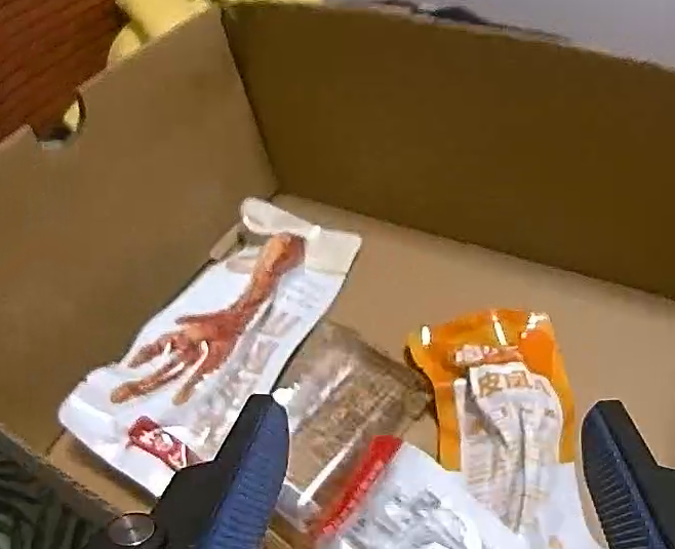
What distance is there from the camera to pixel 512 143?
28.5 centimetres

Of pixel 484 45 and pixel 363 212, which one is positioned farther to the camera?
pixel 363 212

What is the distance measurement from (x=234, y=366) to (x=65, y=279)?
0.292 feet

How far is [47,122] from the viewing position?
2.944 ft

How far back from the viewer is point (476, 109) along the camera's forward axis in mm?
284

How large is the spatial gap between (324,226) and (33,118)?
721 millimetres

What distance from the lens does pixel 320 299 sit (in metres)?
0.312

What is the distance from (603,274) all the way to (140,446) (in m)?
0.239

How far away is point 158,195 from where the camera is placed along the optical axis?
314mm

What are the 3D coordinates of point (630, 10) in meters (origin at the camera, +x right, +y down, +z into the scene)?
(0.857, -0.792, 1.622)

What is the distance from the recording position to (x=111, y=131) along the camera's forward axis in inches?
11.07

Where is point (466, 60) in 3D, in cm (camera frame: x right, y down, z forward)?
(5.7, -9.8, 27.2)

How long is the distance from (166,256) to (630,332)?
23.8cm

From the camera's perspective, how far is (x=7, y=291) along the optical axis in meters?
0.248

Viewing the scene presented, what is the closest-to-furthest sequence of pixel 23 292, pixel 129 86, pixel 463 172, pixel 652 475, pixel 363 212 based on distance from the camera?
pixel 652 475 → pixel 23 292 → pixel 129 86 → pixel 463 172 → pixel 363 212

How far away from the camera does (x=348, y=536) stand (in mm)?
201

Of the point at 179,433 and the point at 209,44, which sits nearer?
the point at 179,433

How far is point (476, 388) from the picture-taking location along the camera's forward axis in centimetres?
25.3

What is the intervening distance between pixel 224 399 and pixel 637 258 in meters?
0.208

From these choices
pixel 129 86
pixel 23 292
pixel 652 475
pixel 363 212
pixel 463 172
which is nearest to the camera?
pixel 652 475

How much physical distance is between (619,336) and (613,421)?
199 millimetres

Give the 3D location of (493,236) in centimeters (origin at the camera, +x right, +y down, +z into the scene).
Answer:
(8.2, -2.0, 32.5)

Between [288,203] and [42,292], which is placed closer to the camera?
[42,292]
